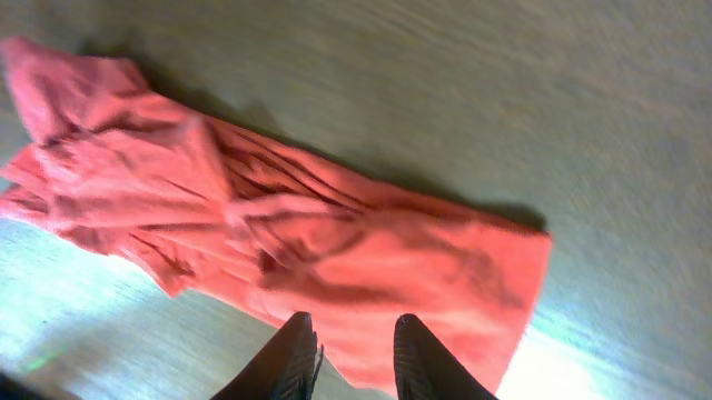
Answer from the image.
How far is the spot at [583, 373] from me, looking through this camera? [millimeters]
It's about 266 millimetres away.
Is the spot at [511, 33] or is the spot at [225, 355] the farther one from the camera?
The spot at [225, 355] is further.
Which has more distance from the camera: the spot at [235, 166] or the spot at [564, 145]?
The spot at [235, 166], I'd say.
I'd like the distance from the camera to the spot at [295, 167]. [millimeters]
I'd say 283 millimetres.
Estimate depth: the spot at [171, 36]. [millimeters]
294 millimetres or so.
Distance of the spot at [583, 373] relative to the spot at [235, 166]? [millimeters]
307 millimetres
